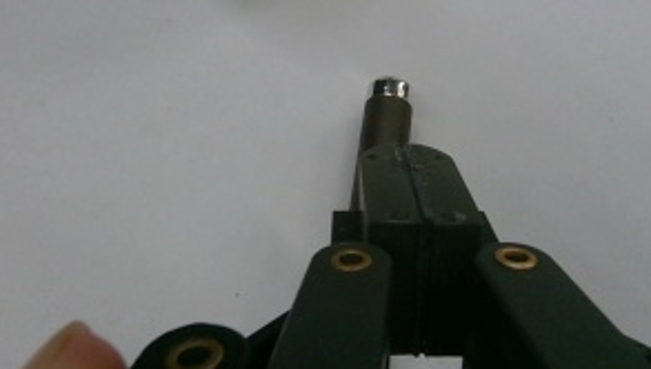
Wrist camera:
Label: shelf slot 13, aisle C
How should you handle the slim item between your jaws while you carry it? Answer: Keep a steady, gentle grip so that it doesn't slip or get crushed.
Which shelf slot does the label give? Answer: Slot 13
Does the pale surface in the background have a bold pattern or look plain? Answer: It looks plain, with only a few tiny specks.
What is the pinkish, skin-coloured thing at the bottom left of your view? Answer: It looks like the tip of a person's finger.
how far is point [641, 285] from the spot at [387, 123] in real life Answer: In the real scene, the spot at [387, 123] and point [641, 285] are separated by 11.2 centimetres, point to point.
